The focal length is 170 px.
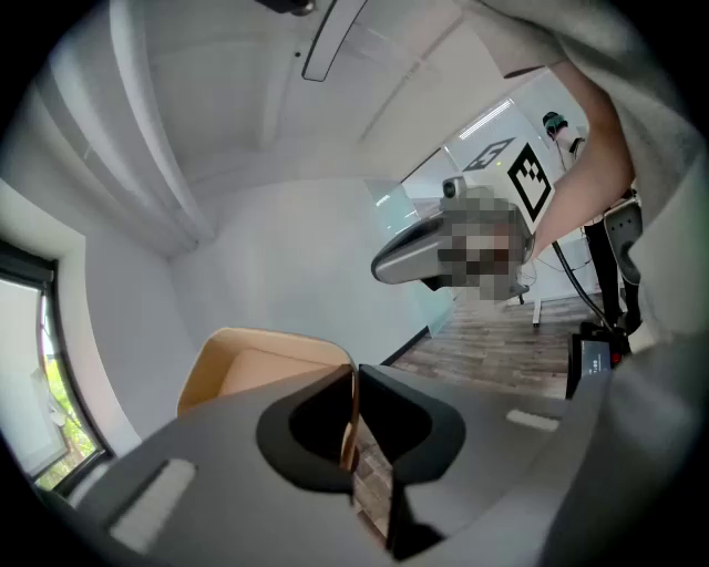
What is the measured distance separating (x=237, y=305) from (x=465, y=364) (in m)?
2.045

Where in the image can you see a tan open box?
(260, 364)

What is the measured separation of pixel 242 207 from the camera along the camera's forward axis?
4.423ft

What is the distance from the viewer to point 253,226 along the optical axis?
137.8 centimetres

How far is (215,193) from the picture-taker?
1240 millimetres

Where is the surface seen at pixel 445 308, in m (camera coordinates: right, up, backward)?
(1.284, -0.389, -2.229)

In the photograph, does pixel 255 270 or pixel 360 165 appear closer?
pixel 255 270

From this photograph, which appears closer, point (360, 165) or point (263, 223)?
point (263, 223)

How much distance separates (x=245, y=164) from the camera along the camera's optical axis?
1396 mm

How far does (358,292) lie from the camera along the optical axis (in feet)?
5.604

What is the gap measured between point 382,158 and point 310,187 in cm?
122.4

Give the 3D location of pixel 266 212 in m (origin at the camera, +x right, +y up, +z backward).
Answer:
(-0.876, 0.676, -1.444)

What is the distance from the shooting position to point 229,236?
4.201 feet

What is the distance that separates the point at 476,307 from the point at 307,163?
2856 mm

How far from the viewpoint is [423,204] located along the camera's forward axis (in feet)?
7.848

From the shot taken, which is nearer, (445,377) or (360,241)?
(445,377)

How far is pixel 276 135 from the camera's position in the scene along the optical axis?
1455 mm

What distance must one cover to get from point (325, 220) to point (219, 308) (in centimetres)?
130.1
